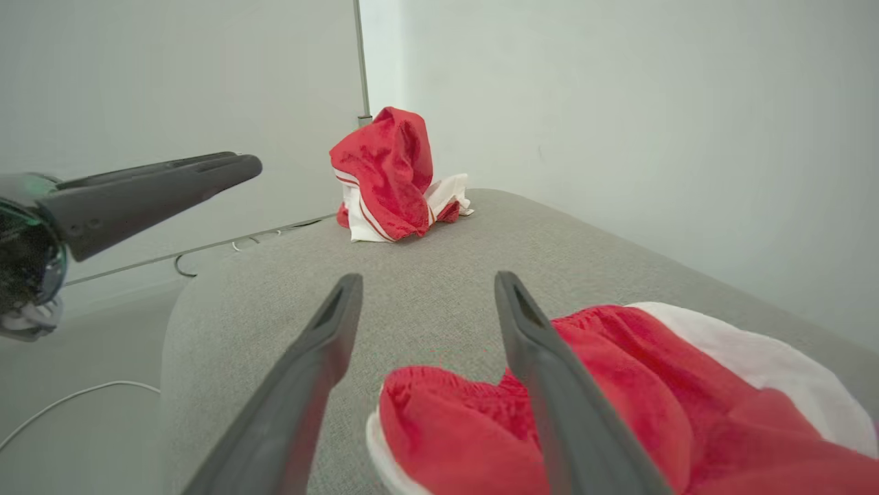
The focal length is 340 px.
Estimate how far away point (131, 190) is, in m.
0.137
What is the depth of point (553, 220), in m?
0.467
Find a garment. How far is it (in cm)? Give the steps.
Pixel: (392, 207)
Edge pixels: (353, 132), (426, 231)
Size in the image = sqrt((426 - 353)^2 + (231 - 132)^2) = 123 px
Actual size ≈ 14.9 cm
Depth = focal length * actual size / size in the image = 340 * 14.9 / 123 = 41.2 cm
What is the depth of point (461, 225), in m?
0.470
